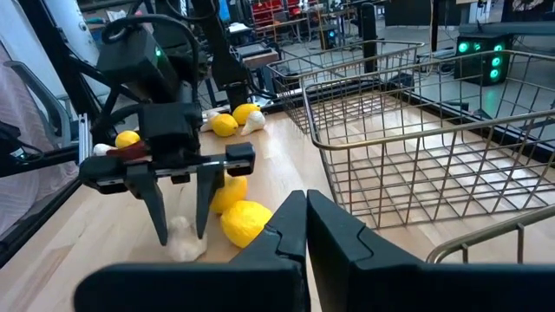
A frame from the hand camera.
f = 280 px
> How wide does the yellow lemon seen at column 224, row 124 measure in centimeters? Reply in plain English.
Side to side, the width of the yellow lemon seen at column 224, row 124 is about 5.5 centimeters.
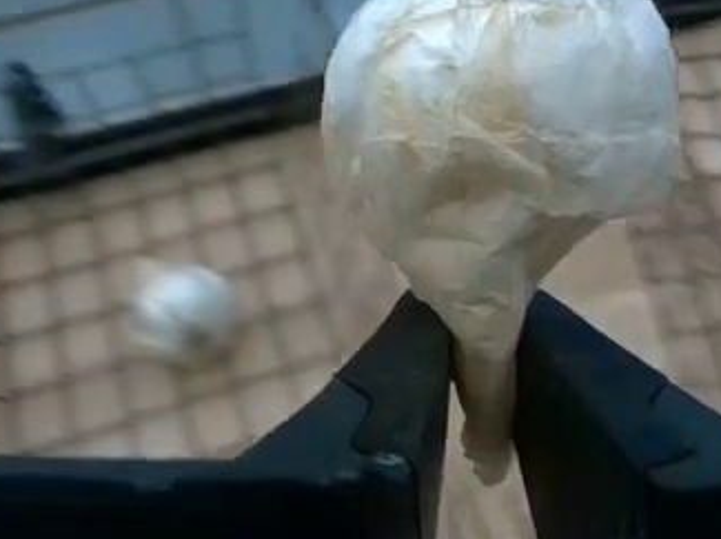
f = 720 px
> How wide does the white bulb seen at column 185, row 300 measure in centimeters? Reply in plain English.
Side to side, the width of the white bulb seen at column 185, row 300 is about 5.2 centimeters.
